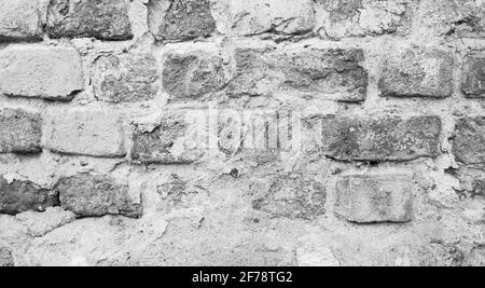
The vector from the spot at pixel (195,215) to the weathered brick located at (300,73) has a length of 1 foot.
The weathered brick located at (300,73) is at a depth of 4 feet.
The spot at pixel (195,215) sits 4 feet from the camera.
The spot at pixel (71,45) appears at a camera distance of 4 feet.
